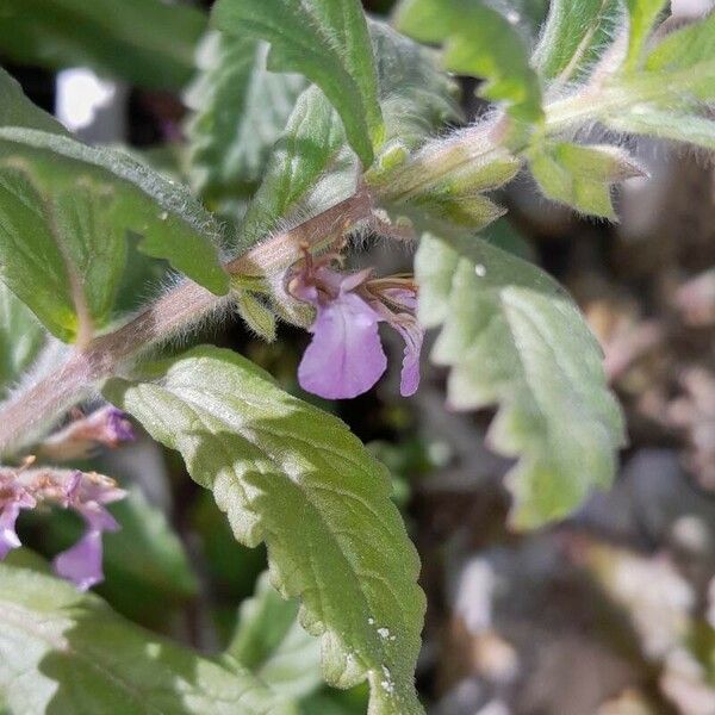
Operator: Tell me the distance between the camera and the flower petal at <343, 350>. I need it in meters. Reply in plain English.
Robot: 0.105 metres.
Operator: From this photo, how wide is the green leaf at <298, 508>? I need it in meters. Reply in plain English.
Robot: I'd put it at 0.011 metres.
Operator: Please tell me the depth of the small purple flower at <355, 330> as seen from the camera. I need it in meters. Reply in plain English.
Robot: Maybe 0.105 metres.
